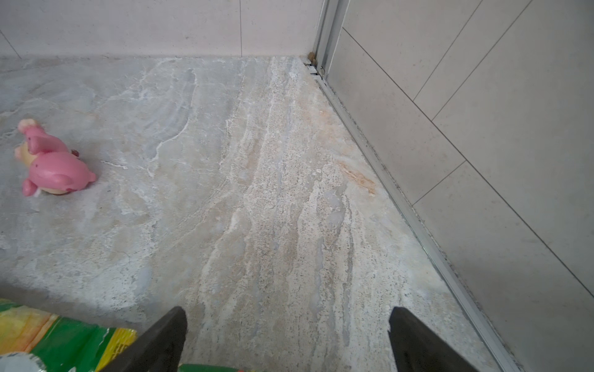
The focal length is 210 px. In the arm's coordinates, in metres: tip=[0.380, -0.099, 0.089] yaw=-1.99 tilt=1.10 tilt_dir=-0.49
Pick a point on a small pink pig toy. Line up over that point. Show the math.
Small pink pig toy: at (51, 164)
Going straight down, the gripper lands at: (274, 333)
Offset right in the image ≈ -0.187 m
Offset up in the image ≈ 0.100 m
Image right, in the arm's axes = (cos(yaw), sin(yaw)) = (cos(-1.99), sin(-1.99)) = (-0.407, -0.913)
Image up, in the arm's axes = (-sin(yaw), cos(yaw)) = (0.913, -0.407)
Move = offset right * image right + offset up * image up = -0.187 * (-0.407, -0.913) + 0.100 * (0.913, -0.407) = (0.167, 0.130) m
Target = tip + move = (0.380, -0.099) + (0.167, 0.130) = (0.547, 0.031) m
Distance to move = sqrt(0.167^2 + 0.130^2) = 0.212 m
Lined up before moving (within 0.02 m)? 0.212 >= 0.02, so no
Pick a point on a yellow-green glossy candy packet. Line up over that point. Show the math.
Yellow-green glossy candy packet: at (64, 338)
Going straight down, the gripper lands at: (274, 333)
Offset right in the image ≈ -0.131 m
Offset up in the image ≈ -0.007 m
Image right, in the arm's axes = (cos(yaw), sin(yaw)) = (cos(-1.99), sin(-1.99)) = (-0.407, -0.913)
Image up, in the arm's axes = (-sin(yaw), cos(yaw)) = (0.913, -0.407)
Move = offset right * image right + offset up * image up = -0.131 * (-0.407, -0.913) + (-0.007) * (0.913, -0.407) = (0.047, 0.122) m
Target = tip + move = (0.380, -0.099) + (0.047, 0.122) = (0.427, 0.023) m
Distance to move = sqrt(0.047^2 + 0.122^2) = 0.131 m
Lined up before moving (within 0.02 m)? 0.131 >= 0.02, so no
